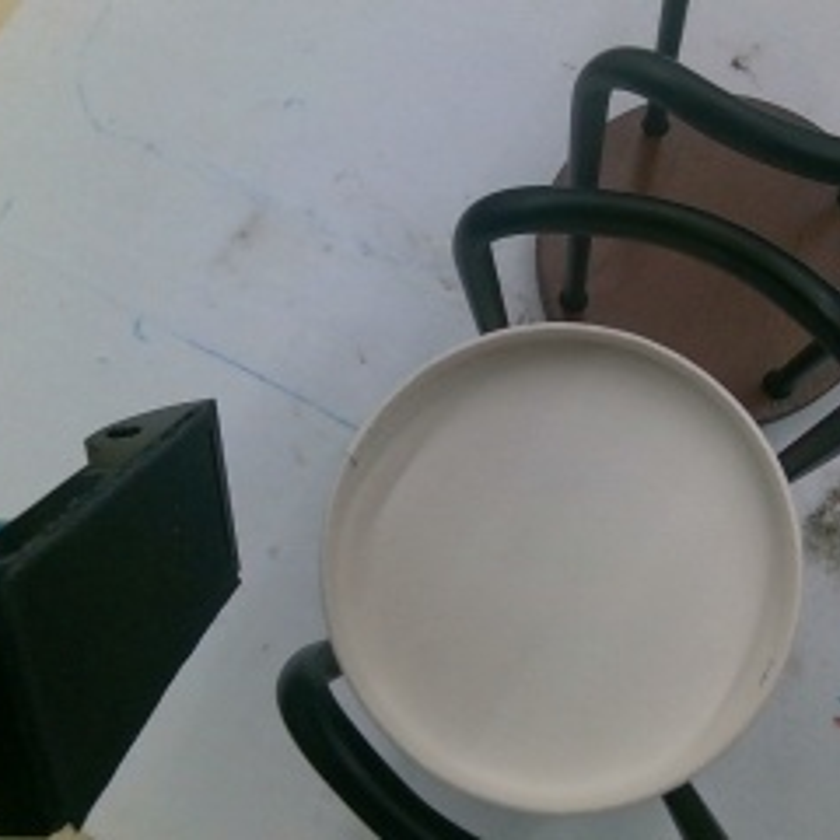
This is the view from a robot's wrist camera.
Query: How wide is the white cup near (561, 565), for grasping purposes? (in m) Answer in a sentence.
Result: The real-world width of the white cup near (561, 565) is close to 0.055 meters.
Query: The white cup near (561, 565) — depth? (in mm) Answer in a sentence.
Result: In this image, the depth of the white cup near (561, 565) is roughly 90 millimeters.
